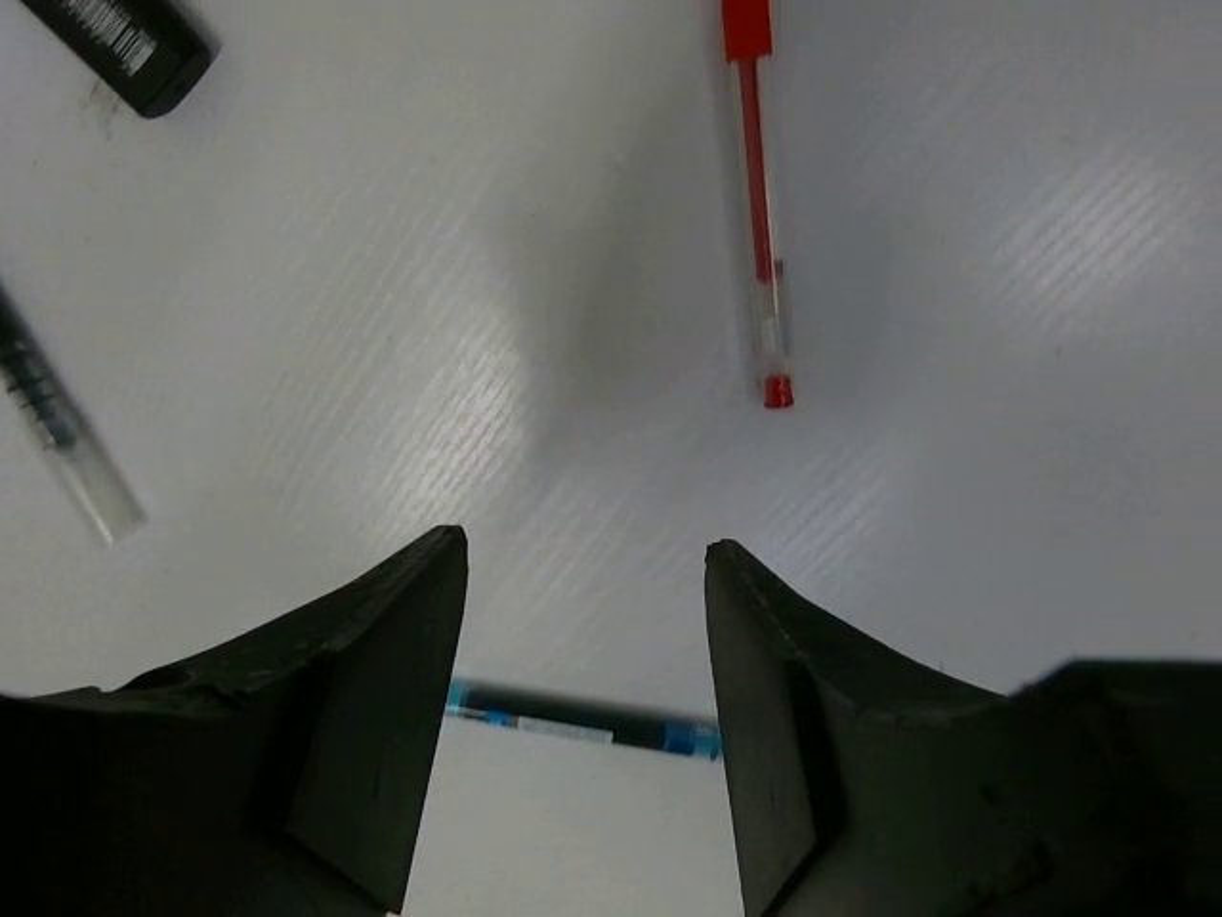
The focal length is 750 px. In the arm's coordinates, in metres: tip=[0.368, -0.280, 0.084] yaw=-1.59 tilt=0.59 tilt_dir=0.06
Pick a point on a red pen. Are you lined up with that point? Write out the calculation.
Red pen: pixel (749, 56)
Where the gripper would land: (602, 458)
Error right in the picture ≈ 0.034 m
Error up in the picture ≈ 0.099 m
Picture right, in the arm's axes = (cos(yaw), sin(yaw)) = (cos(-1.59), sin(-1.59)) = (-0.019, -1.000)
Picture up, in the arm's axes = (-sin(yaw), cos(yaw)) = (1.000, -0.019)
Move = error right * picture right + error up * picture up = 0.034 * (-0.019, -1.000) + 0.099 * (1.000, -0.019) = (0.098, -0.036) m
Target = tip + move = (0.368, -0.280) + (0.098, -0.036) = (0.466, -0.316) m
Distance to move = sqrt(0.098^2 + (-0.036)^2) = 0.104 m
Lined up (within 0.02 m)? 0.104 >= 0.02, so no
